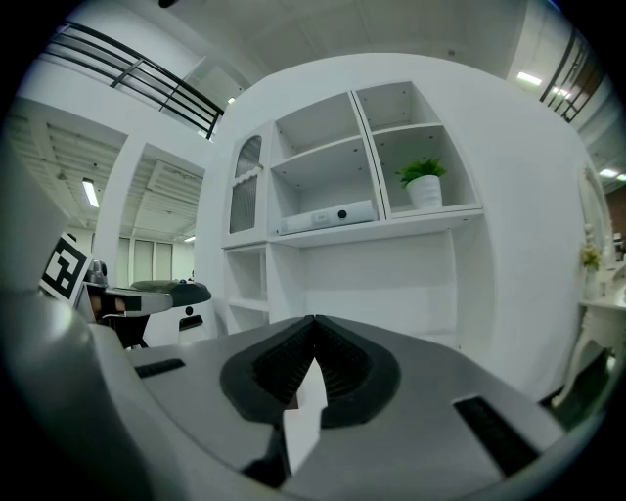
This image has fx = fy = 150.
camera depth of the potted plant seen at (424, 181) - 0.35 m
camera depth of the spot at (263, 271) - 0.85 m
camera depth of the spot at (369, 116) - 0.60 m
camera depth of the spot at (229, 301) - 0.63 m
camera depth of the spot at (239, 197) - 0.65 m
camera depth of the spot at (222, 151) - 1.39 m
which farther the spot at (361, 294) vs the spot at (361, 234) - The spot at (361, 294)
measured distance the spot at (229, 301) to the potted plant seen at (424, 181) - 0.90 m
